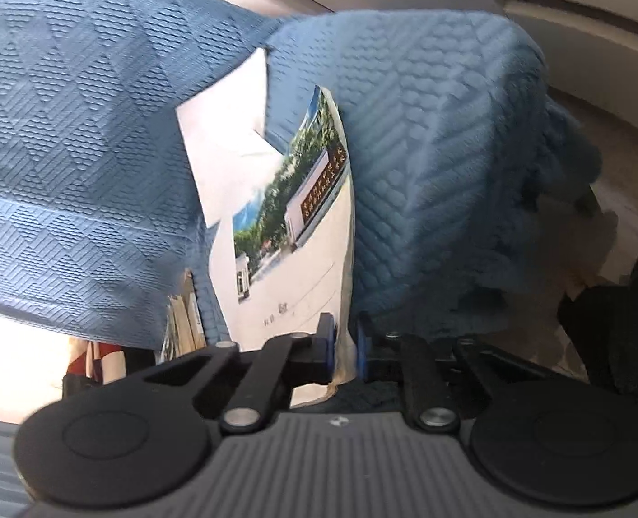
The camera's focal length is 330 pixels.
How far into the scene is pixel (126, 51), counting from the camera? Answer: Roughly 30.9 centimetres
I'm wondering how far pixel (142, 95) is from pixel (565, 22). Answer: Roughly 48.3 centimetres
please estimate depth for pixel (142, 95) Answer: Roughly 36.0 centimetres
quick check: pixel (227, 225) or pixel (208, 258) closer to cam? Answer: Pixel (227, 225)
